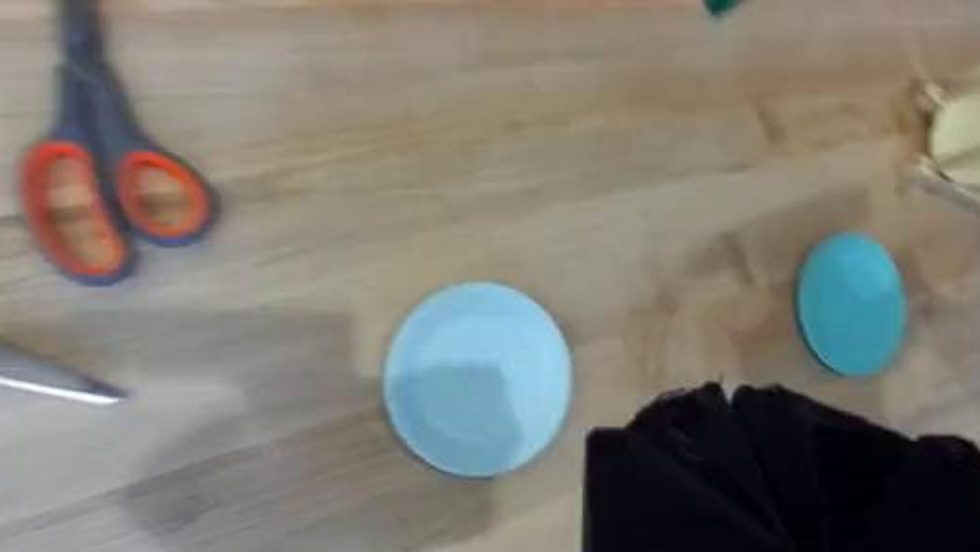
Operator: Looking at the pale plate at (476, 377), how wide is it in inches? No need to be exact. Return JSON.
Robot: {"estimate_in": 5}
